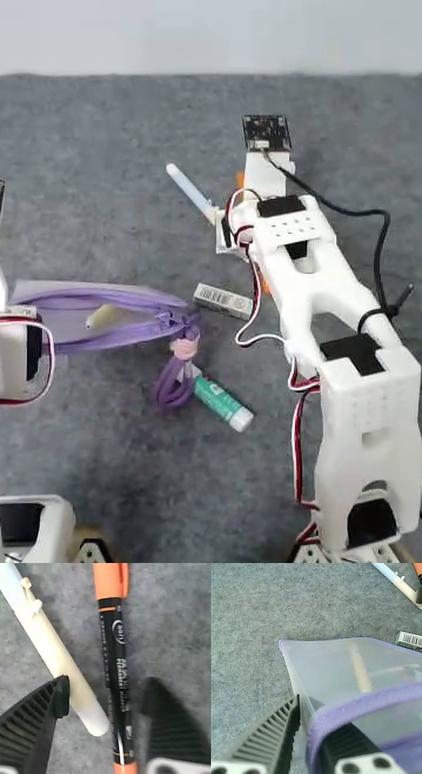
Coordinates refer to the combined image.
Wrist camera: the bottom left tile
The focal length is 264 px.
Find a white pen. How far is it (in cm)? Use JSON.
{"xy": [23, 602], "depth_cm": 12.5}
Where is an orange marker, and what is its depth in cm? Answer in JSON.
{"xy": [111, 617], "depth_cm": 12.1}
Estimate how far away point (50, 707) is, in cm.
10.3
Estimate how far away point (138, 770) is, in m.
0.13
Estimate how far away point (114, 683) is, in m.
0.12
